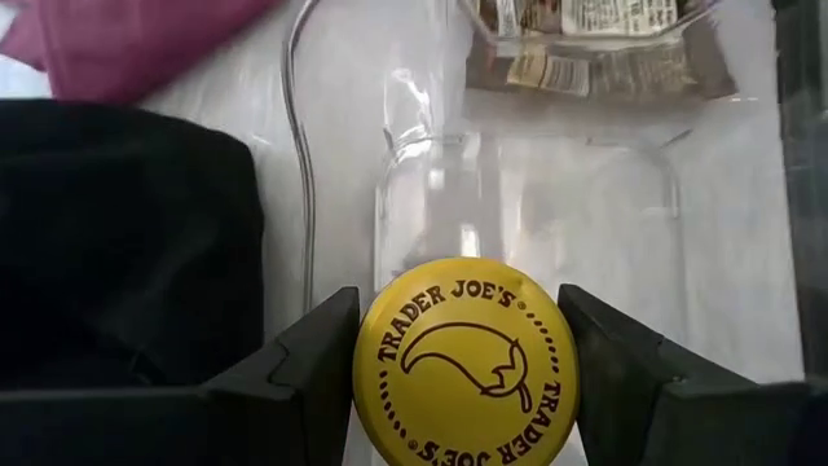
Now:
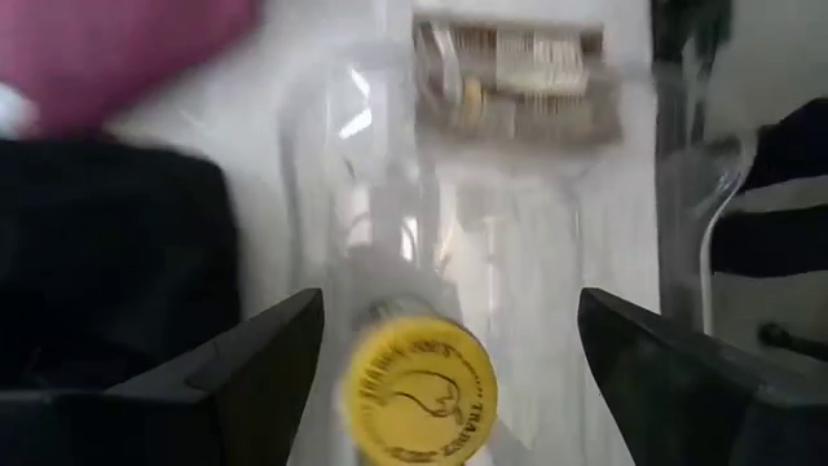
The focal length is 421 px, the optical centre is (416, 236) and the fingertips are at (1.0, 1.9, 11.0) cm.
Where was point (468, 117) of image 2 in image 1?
[530, 73]
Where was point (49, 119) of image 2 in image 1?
[62, 94]
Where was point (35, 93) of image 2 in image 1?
[47, 66]
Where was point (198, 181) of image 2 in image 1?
[218, 153]
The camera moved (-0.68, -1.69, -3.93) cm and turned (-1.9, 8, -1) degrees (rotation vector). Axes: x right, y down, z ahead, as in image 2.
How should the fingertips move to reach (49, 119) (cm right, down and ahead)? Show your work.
In image 1: (62, 94)
Lens distortion: small
Without the rotation = (62, 94) rotated by (1.9, -8, 1) degrees = (-55, 48)
Parallax in x = -55 - 49 = -104 px
Pixels from centre = -55 - 416 = -471 px
Depth = (focal length · move right - pixels from centre · move ahead) / parallax = (421 · (-0.68) - (-471) · (-3.93)) / (-104) = (-286.28 - 1851.03) / (-104) = -2137.31 / (-104) = 20.6 cm
Right of the camera ≈ -18.3 cm
Down from the camera ≈ -5.8 cm
From the fingertips = (right, down, depth) - fingertips = (-18.3, -5.8, 20.6) - (1.0, 1.9, 11.0) = (-19.3, -7.7, 9.6) cm
Would the fingertips close on that exact spot? no
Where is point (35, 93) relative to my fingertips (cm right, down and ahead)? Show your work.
In image 1: (47, 66)
Lens distortion: small
Without the rotation = (47, 66) rotated by (1.9, -8, 1) degrees = (-76, 14)
Parallax in x = -76 - 35 = -111 px
Pixels from centre = -76 - 416 = -492 px
Depth = (focal length · move right - pixels from centre · move ahead) / parallax = (421 · (-0.68) - (-492) · (-3.93)) / (-111) = (-286.28 - 1933.56) / (-111) = -2219.84 / (-111) = 20.0 cm
Right of the camera ≈ -18.4 cm
Down from the camera ≈ -6.9 cm
From the fingertips = (right, down, depth) - fingertips = (-18.4, -6.9, 20.0) - (1.0, 1.9, 11.0) = (-19.4, -8.8, 9.0) cm
Would the fingertips close on that exact spot? no
